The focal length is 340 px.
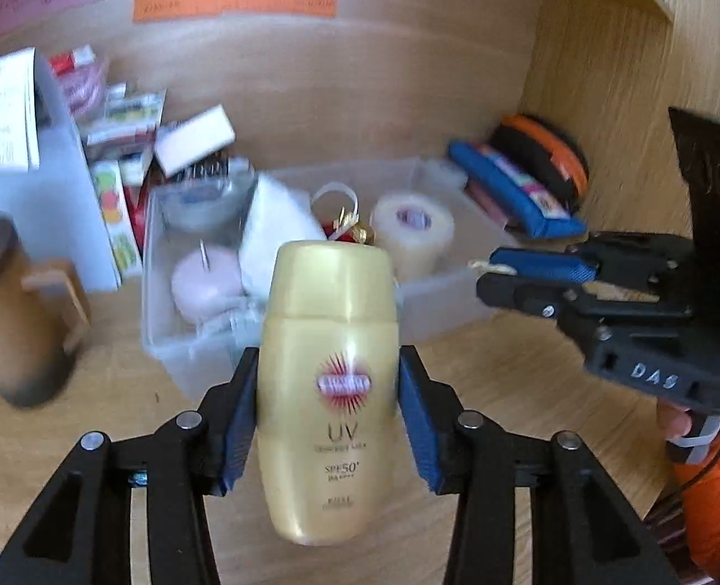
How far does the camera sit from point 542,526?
0.183ft

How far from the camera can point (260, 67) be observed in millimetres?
283

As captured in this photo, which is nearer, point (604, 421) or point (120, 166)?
point (120, 166)

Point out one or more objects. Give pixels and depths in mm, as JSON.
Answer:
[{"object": "white file holder", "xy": [54, 189], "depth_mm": 167}, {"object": "bin", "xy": [442, 294], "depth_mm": 212}, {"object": "gold sunscreen bottle", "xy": [328, 388], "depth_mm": 96}, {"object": "pink candle", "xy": [206, 283], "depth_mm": 217}]

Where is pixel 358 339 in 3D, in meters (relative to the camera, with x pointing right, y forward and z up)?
(0.000, 0.102, -0.014)

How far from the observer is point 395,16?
0.290 metres

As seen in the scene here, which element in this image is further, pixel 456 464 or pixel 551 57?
pixel 551 57

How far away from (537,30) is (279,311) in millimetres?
548

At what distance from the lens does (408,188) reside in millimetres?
342

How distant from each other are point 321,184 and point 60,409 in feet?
0.945

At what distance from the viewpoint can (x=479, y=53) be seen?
35.7 centimetres

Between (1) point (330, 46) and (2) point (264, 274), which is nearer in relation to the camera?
(2) point (264, 274)

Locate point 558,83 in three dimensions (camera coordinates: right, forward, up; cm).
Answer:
(29.3, 35.7, 28.9)

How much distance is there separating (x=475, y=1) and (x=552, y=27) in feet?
0.443

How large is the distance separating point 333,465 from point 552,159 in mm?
421

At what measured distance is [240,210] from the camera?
28.5 centimetres

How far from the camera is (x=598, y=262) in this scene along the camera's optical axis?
0.153m

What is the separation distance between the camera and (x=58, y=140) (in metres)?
0.143
